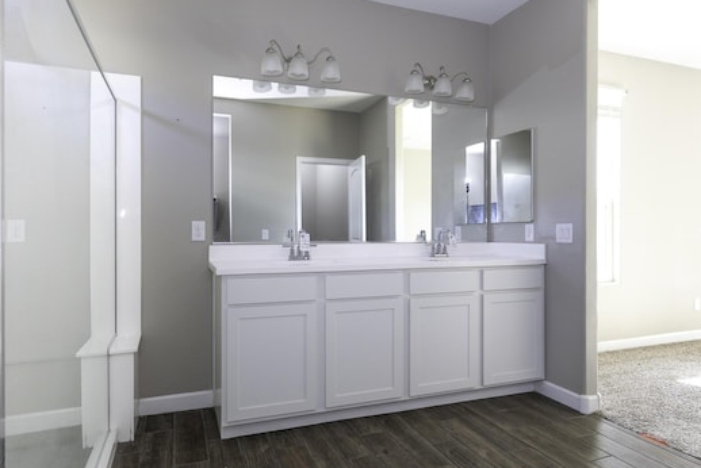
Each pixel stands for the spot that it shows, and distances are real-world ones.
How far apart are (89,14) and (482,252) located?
114 inches

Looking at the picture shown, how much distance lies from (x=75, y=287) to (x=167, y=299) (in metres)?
0.83

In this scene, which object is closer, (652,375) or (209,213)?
(209,213)

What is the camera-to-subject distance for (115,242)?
7.03 feet

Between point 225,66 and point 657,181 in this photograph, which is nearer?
point 225,66

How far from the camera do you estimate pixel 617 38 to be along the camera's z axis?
3.39 meters

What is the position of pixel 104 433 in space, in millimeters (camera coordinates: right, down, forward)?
(-1108, 898, 1805)

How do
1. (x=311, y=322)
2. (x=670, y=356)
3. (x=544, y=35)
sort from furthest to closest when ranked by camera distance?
(x=670, y=356) > (x=544, y=35) > (x=311, y=322)

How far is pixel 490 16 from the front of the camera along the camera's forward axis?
3030mm

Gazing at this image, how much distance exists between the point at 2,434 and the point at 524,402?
2.55 meters

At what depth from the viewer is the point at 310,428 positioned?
214cm

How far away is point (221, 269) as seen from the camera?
194 cm

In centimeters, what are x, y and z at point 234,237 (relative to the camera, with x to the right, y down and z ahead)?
(-70, 2, 243)

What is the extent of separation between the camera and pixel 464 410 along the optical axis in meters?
2.41

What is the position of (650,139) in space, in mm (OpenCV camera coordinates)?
(2643, -834, 3752)

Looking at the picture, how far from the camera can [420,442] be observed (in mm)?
2016

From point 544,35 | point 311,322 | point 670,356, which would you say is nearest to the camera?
point 311,322

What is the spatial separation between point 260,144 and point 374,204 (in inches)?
33.3

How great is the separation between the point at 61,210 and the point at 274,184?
1.32 meters

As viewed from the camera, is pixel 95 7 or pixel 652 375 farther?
pixel 652 375

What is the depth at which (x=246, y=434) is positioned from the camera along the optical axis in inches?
80.0

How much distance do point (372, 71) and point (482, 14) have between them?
95 centimetres

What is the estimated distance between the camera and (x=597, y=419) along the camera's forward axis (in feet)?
7.60
